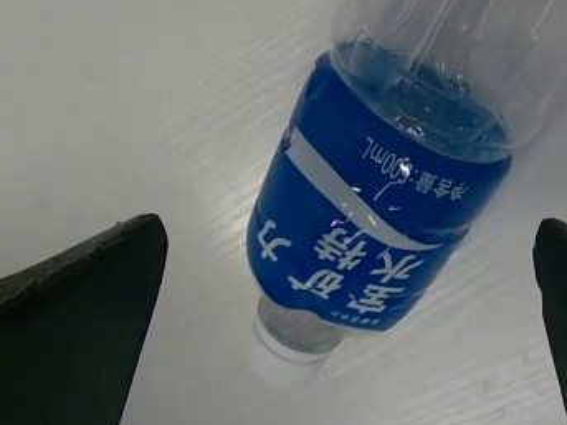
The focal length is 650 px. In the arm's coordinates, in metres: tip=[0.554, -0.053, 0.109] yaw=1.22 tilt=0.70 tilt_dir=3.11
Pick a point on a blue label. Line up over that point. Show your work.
Blue label: pixel (362, 214)
Spot straight below the gripper: (373, 205)
Error right in the image ~ -0.003 m
Error up in the image ~ -0.003 m
Image right, in the arm's axes = (cos(yaw), sin(yaw)) = (cos(1.22), sin(1.22)) = (0.344, 0.939)
Image up, in the arm's axes = (-sin(yaw), cos(yaw)) = (-0.939, 0.344)
Move = error right * image right + error up * image up = -0.003 * (0.344, 0.939) + (-0.003) * (-0.939, 0.344) = (0.002, -0.004) m
Target = tip + move = (0.554, -0.053) + (0.002, -0.004) = (0.556, -0.057) m
Distance to move = sqrt(0.002**2 + (-0.004)**2) = 0.004 m
Lined up before the move (within 0.02 m)? 0.004 < 0.02, so yes
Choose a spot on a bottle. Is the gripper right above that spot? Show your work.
Bottle: pixel (462, 30)
Spot straight below the gripper: (373, 205)
Error right in the image ~ 0.014 m
Error up in the image ~ 0.044 m
Image right, in the arm's axes = (cos(yaw), sin(yaw)) = (cos(1.22), sin(1.22)) = (0.344, 0.939)
Image up, in the arm's axes = (-sin(yaw), cos(yaw)) = (-0.939, 0.344)
Move = error right * image right + error up * image up = 0.014 * (0.344, 0.939) + 0.044 * (-0.939, 0.344) = (-0.036, 0.028) m
Target = tip + move = (0.554, -0.053) + (-0.036, 0.028) = (0.518, -0.025) m
Distance to move = sqrt((-0.036)**2 + 0.028**2) = 0.046 m
Lined up (within 0.02 m)? 0.046 >= 0.02, so no
